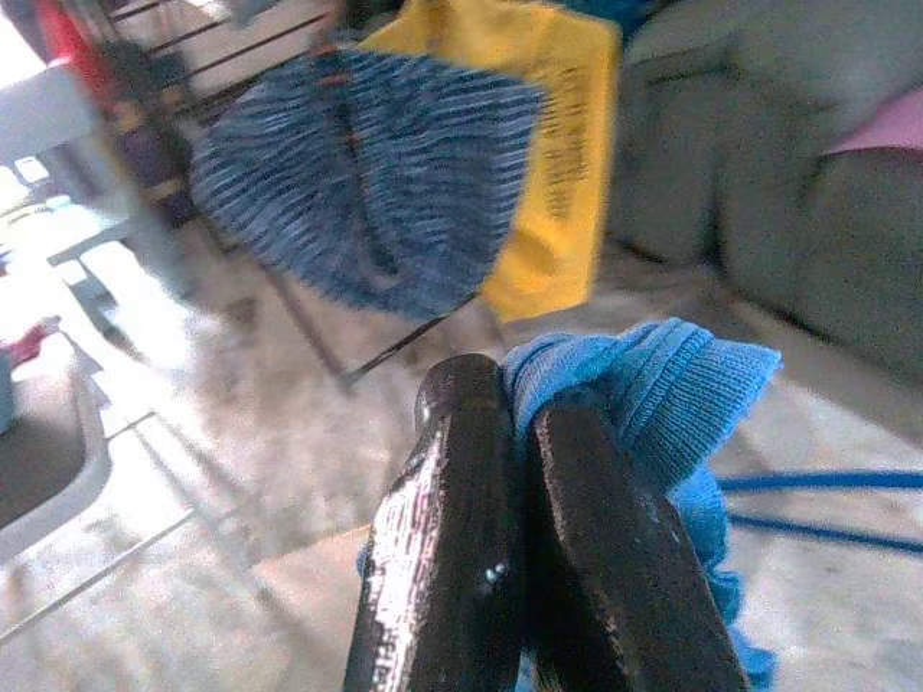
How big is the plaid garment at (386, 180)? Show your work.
Physical size ≈ 36.9 cm
Endpoints: (208, 136), (513, 212)
Size in the image = √((513 - 208)² + (212 - 136)²) = 314 px
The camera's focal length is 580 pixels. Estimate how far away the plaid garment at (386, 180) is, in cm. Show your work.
Distance from the camera = focal length · physical size / size in the image = 580 · 36.9 / 314 = 68.2 cm
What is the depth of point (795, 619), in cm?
80.0
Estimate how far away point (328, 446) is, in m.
1.154
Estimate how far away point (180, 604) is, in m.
0.975
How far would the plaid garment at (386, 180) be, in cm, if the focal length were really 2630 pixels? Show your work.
Distance from the camera = focal length · physical size / size in the image = 2630 · 36.9 / 314 = 309.1 cm
